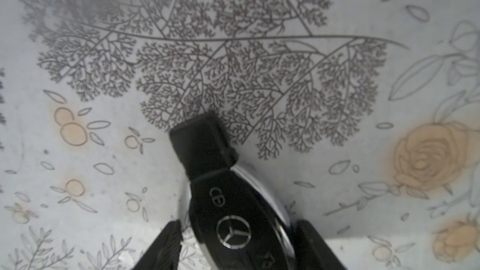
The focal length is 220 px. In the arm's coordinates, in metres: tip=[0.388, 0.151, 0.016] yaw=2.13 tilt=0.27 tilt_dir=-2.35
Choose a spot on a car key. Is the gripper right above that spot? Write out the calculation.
Car key: at (234, 217)
Spot straight below the gripper: (238, 233)
Error right in the picture ≈ -0.001 m
Error up in the picture ≈ 0.014 m
Picture right, in the arm's axes = (cos(yaw), sin(yaw)) = (cos(2.13), sin(2.13)) = (-0.531, 0.848)
Picture up, in the arm's axes = (-sin(yaw), cos(yaw)) = (-0.848, -0.531)
Move = error right × picture right + error up × picture up = -0.001 × (-0.531, 0.848) + 0.014 × (-0.848, -0.531) = (-0.011, -0.008) m
Target = tip + move = (0.388, 0.151) + (-0.011, -0.008) = (0.377, 0.143) m
Distance to move = √((-0.011)² + (-0.008)²) = 0.014 m
Lined up (within 0.02 m)? 0.014 < 0.02, so yes
